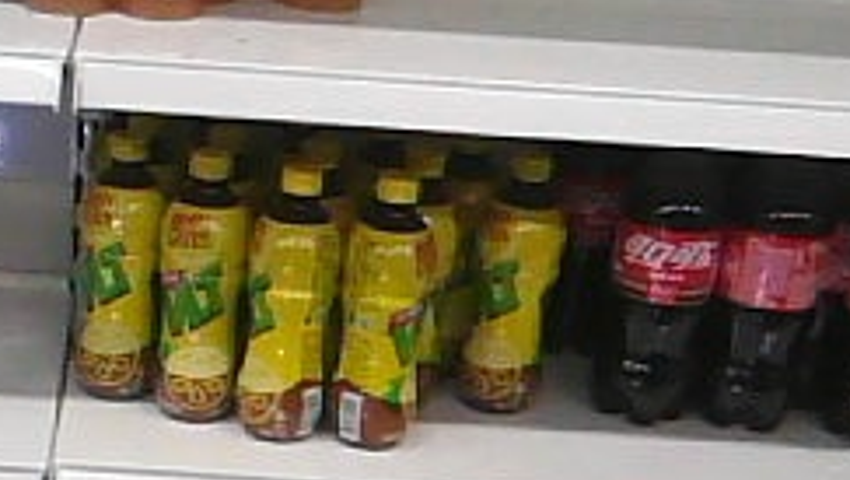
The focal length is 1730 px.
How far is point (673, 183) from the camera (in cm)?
131.1
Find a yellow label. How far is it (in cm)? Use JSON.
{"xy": [522, 247], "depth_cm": 130.4}
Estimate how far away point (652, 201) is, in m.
1.314
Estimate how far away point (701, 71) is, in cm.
118.2
